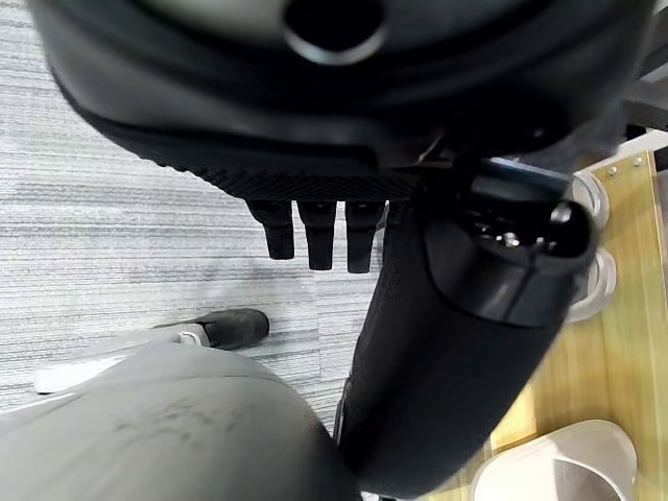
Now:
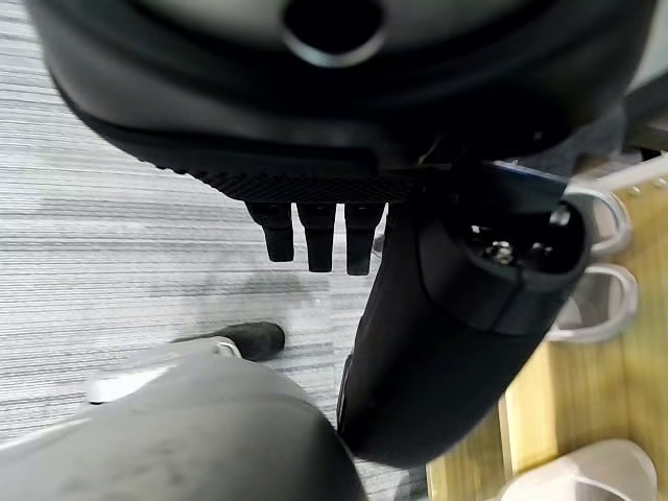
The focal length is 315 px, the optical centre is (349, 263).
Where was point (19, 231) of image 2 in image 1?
out of view
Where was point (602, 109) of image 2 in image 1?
on the gripper
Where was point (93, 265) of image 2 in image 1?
[71, 251]
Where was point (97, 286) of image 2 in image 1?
[75, 272]
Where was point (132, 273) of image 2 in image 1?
[110, 259]
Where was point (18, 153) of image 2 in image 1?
out of view
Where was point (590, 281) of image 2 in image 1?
hidden
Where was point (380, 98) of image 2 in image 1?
on the gripper
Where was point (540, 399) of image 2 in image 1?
hidden
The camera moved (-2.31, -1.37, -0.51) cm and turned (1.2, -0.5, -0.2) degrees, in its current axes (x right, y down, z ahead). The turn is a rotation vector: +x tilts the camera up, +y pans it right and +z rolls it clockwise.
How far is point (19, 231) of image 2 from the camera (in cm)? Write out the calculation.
Same point in image 1: out of view, so can't triangulate
Depth ≈ 46.3 cm
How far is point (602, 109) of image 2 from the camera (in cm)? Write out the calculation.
Same point in image 1: it moves with the camera, so can't triangulate
Depth ≈ 5.0 cm
